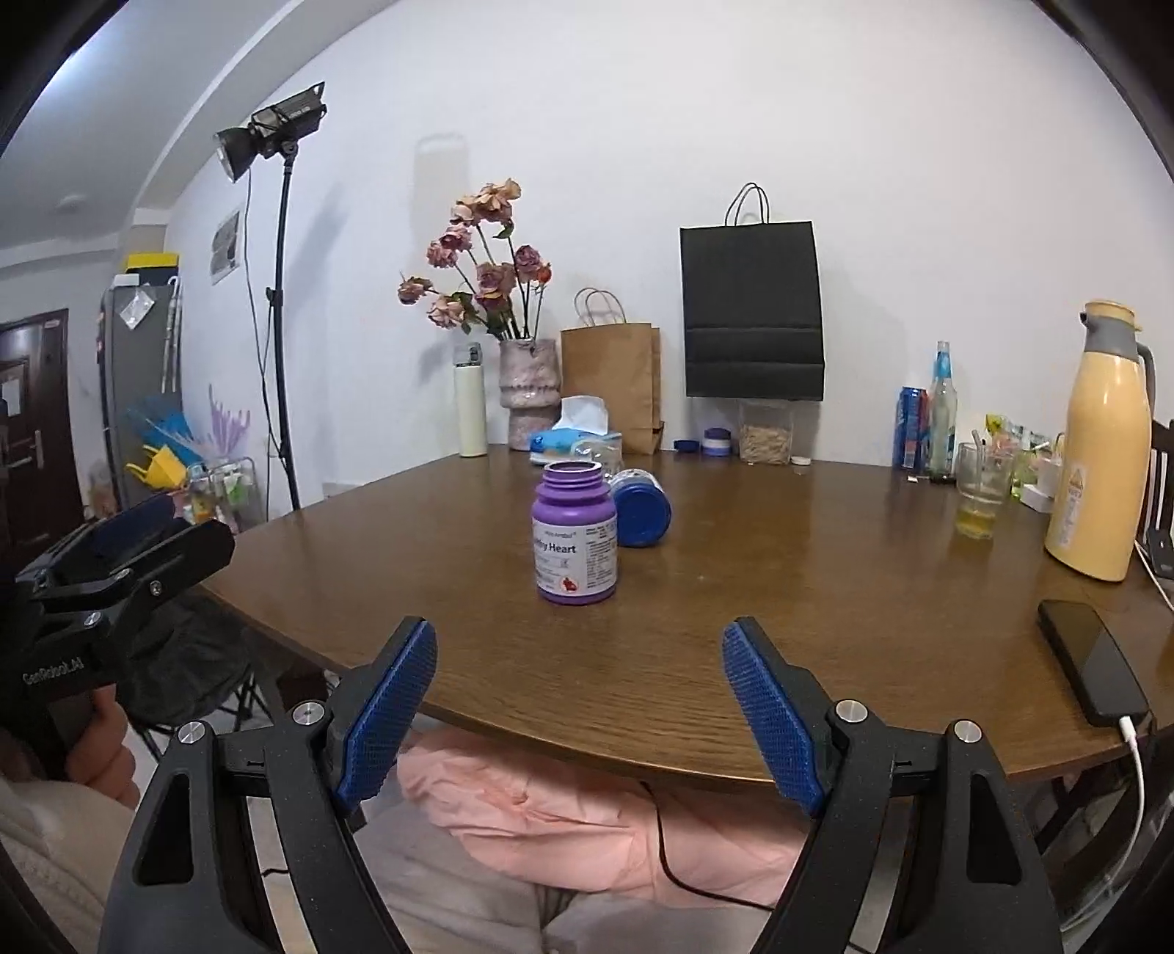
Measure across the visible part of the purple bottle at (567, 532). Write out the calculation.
Actual size ≈ 5.9 cm
Opposite edges: (533, 534), (616, 530)
Apparent size = √((616 - 533)² + (534 - 530)²) = 83 px
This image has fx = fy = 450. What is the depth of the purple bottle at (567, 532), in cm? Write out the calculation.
Distance = focal length × actual size / apparent size = 450 × 5.9 / 83 = 32.0 cm
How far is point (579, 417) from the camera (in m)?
0.797
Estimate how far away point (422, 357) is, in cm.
112.0
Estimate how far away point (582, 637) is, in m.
0.288
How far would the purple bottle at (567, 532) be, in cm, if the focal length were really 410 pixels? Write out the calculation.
Distance = focal length × actual size / apparent size = 410 × 5.9 / 83 = 29.1 cm
